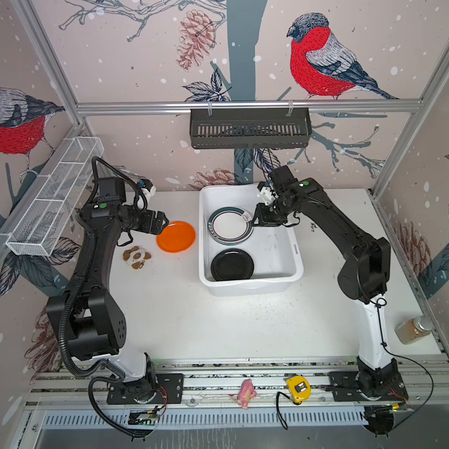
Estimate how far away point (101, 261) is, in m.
0.50
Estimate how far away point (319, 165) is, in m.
1.19
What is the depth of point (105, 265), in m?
0.51
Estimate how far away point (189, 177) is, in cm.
122.0
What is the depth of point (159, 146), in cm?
110.0
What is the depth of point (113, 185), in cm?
65.8
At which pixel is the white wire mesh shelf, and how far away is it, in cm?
(78, 155), 92.6 cm
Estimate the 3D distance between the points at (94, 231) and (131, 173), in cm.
71.7
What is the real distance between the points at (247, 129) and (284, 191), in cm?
44.8
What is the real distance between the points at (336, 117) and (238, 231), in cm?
56.0
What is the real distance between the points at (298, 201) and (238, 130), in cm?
51.6
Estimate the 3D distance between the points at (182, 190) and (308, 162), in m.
0.58
